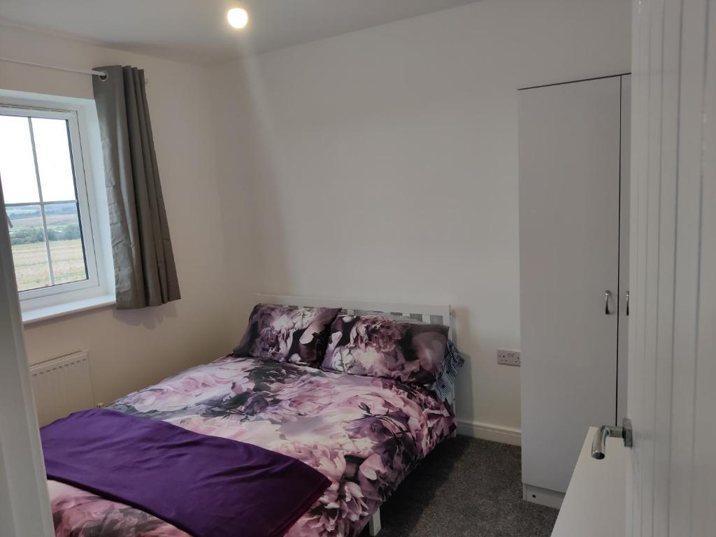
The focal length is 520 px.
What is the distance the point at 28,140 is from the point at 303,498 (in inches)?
102

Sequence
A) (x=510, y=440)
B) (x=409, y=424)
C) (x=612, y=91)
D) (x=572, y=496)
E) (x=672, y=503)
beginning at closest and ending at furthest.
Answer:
(x=672, y=503) < (x=572, y=496) < (x=612, y=91) < (x=409, y=424) < (x=510, y=440)

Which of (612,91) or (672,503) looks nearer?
(672,503)

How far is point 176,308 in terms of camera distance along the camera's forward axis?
3639mm

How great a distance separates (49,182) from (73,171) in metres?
0.17

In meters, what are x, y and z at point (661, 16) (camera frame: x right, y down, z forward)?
(0.34, -0.29, 0.59)

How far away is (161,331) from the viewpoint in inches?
139

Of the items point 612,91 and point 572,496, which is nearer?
point 572,496

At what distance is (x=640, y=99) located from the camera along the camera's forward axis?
80cm

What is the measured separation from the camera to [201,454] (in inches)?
81.0

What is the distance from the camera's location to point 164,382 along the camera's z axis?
3.00m

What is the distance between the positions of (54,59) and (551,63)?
2.67 metres

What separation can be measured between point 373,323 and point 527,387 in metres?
0.97

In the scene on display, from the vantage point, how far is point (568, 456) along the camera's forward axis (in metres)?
2.37

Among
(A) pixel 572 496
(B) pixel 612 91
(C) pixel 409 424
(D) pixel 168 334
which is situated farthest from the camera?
(D) pixel 168 334

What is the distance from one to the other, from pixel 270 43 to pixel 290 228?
120 cm

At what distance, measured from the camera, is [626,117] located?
2074 mm

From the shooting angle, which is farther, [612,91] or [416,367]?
[416,367]

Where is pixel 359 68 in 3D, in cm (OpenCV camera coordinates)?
(1, -123, 321)

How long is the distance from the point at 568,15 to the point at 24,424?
9.33 ft

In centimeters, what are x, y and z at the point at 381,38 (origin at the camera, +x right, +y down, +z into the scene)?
(14, -136, 310)

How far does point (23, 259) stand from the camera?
3.00m

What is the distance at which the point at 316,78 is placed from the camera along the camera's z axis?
11.1 feet
